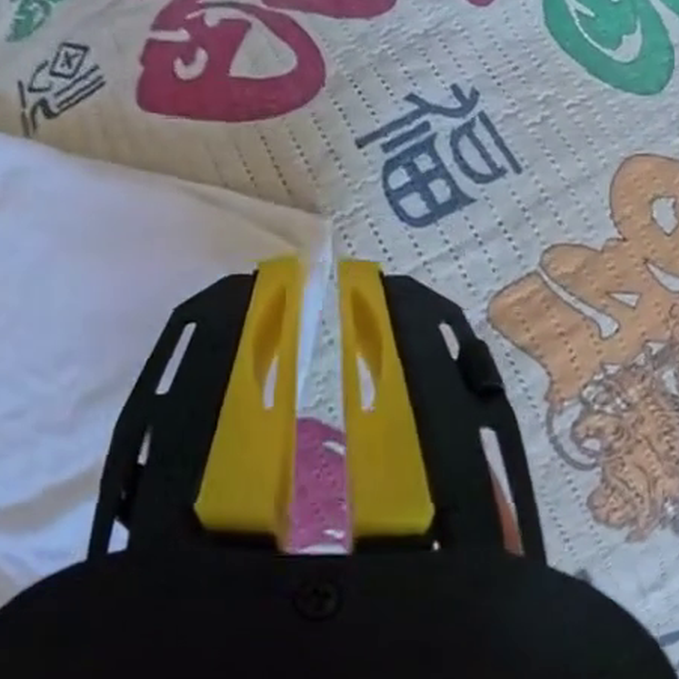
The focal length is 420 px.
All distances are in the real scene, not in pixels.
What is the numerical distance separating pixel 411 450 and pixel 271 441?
24mm

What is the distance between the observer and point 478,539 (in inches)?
2.40

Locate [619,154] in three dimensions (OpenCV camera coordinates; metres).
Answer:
(0.145, -0.088, 0.174)

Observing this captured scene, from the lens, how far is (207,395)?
0.254ft

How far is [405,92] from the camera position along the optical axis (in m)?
0.180

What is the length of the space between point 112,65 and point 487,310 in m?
0.250

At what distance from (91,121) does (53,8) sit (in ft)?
0.449

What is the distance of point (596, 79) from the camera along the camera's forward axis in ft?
0.565

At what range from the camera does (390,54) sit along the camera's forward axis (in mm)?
180

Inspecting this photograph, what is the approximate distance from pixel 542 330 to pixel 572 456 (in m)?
0.060

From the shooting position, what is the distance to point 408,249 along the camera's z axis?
0.183 meters

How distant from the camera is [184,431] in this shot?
2.85 inches

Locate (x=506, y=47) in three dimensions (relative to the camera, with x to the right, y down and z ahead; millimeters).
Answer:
(90, -147, 175)

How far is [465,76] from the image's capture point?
0.178m

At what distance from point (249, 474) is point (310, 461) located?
0.120 metres

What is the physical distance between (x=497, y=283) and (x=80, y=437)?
21.5 centimetres

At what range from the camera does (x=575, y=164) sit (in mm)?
176

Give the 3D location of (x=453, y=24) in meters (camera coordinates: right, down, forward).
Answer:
(0.063, -0.160, 0.175)
